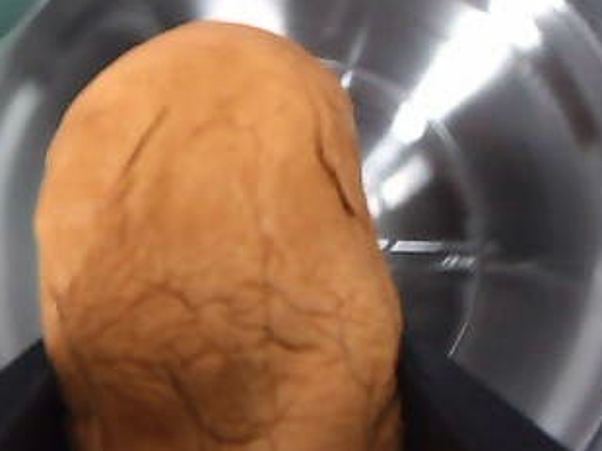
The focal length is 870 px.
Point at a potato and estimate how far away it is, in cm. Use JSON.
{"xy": [222, 317], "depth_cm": 10.6}
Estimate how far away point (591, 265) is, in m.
0.202
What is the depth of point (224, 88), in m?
0.116
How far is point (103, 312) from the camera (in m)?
0.107
